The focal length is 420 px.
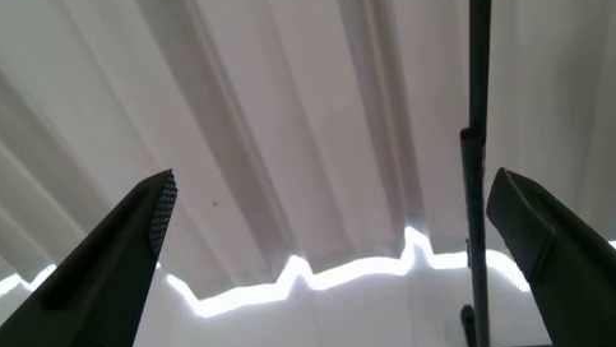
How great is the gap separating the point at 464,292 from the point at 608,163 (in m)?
0.454

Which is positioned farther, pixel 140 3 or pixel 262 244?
pixel 262 244

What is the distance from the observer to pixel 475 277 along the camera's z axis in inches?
26.74

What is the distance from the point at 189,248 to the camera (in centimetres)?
120.0

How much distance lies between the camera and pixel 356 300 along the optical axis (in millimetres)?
1176

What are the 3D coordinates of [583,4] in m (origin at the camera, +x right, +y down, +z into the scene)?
(0.472, -0.289, 0.733)

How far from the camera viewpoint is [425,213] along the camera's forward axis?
110.8 centimetres

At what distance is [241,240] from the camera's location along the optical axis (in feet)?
3.837

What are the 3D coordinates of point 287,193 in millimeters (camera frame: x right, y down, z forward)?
(-54, 52, 1080)

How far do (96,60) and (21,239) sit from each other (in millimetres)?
862

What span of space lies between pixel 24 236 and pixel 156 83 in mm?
886

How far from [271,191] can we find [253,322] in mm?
415

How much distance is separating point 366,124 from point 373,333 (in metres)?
0.561

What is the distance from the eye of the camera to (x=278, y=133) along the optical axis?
0.973 metres

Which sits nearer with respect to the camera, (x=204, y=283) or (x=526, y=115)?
(x=526, y=115)

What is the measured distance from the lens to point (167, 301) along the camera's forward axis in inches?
52.83

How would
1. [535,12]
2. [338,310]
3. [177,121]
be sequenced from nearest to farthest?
[535,12]
[177,121]
[338,310]

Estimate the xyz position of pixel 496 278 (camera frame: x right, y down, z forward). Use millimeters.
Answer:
(503, 281, 1104)

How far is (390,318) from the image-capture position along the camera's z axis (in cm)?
111.6

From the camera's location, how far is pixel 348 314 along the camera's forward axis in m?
1.151

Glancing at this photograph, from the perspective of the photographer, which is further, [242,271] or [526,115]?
[242,271]

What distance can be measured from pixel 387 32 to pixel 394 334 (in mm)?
748

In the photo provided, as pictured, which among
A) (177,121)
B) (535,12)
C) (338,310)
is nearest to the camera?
(535,12)
